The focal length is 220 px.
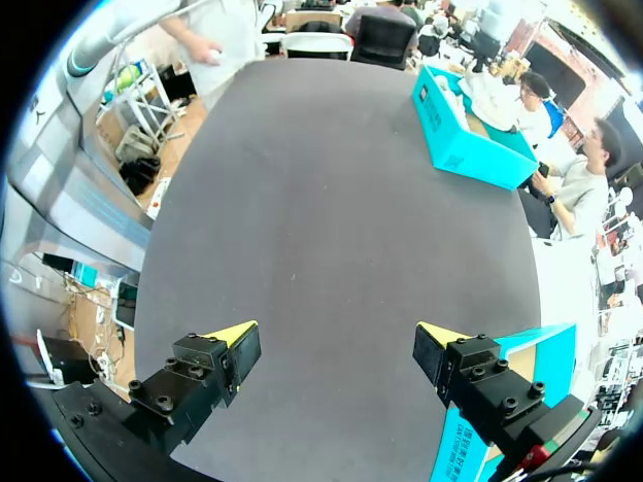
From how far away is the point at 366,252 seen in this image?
378 mm

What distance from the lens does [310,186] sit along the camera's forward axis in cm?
42.4

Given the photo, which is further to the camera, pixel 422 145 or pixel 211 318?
pixel 422 145

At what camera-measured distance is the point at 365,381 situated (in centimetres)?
29.8

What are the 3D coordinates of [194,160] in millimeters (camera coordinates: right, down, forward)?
(-324, -204, 453)

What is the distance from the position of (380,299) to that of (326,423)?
243 millimetres

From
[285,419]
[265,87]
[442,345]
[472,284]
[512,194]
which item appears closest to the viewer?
[442,345]

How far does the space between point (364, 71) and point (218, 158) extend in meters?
0.632

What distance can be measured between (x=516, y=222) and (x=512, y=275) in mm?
167

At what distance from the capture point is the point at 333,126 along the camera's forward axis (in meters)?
0.496

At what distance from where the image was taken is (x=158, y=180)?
4.393 ft

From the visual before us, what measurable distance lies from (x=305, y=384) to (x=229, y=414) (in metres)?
0.160

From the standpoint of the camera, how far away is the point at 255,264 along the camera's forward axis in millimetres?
366

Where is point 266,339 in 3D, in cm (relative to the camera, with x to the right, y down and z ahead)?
(-9.2, 15.9, 32.1)

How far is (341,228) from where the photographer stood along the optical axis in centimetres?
39.3

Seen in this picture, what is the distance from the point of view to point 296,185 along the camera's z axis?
425 mm

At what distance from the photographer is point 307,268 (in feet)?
1.199

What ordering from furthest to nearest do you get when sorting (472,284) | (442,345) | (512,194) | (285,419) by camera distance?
(512,194), (472,284), (285,419), (442,345)

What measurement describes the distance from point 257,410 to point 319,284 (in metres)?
0.254

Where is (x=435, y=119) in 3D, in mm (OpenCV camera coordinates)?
(283, -314, 435)

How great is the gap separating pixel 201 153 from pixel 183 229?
0.210 meters

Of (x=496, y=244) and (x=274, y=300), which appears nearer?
(x=274, y=300)

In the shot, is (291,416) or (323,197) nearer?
(291,416)
